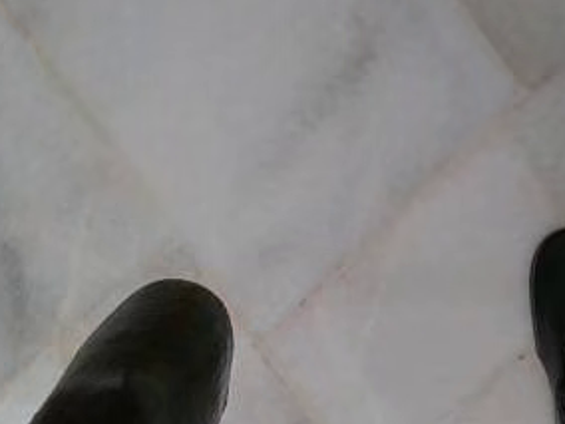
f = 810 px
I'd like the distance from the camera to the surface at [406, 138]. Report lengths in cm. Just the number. 62.1
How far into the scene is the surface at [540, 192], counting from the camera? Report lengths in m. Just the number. 0.595
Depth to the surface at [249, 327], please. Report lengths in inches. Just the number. 25.7
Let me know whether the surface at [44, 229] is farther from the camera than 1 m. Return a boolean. false
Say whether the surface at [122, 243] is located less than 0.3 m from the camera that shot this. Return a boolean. false
